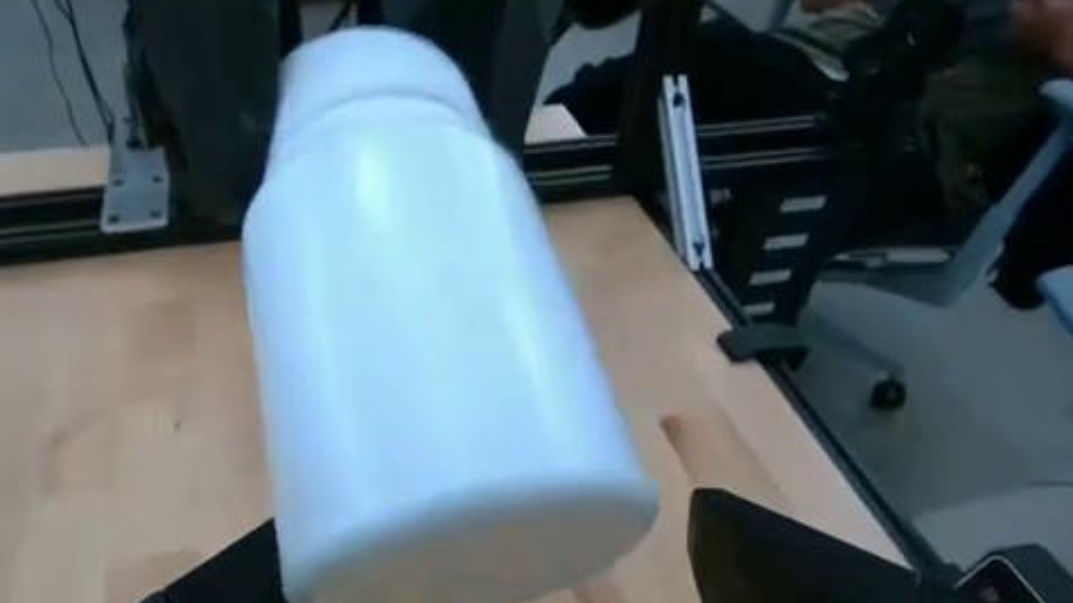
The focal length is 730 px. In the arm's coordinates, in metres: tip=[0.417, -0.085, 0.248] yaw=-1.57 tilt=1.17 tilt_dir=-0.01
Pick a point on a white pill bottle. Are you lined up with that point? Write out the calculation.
White pill bottle: at (466, 495)
Spot straight below the gripper: (507, 514)
Error right in the picture: about -0.008 m
Error up in the picture: about -0.026 m (measured parallel to the ground, though from here the point appears above the landing spot)
Picture right, in the arm's axes = (cos(yaw), sin(yaw)) = (cos(-1.57), sin(-1.57)) = (0.001, -1.000)
Picture up, in the arm's axes = (-sin(yaw), cos(yaw)) = (1.000, 0.001)
Move = error right * picture right + error up * picture up = -0.008 * (0.001, -1.000) + (-0.026) * (1.000, 0.001) = (-0.026, 0.008) m
Target = tip + move = (0.417, -0.085) + (-0.026, 0.008) = (0.391, -0.077) m
Length of the move = sqrt((-0.026)^2 + 0.008^2) = 0.027 m
Lined up (within 0.02 m)? 0.027 >= 0.02, so no
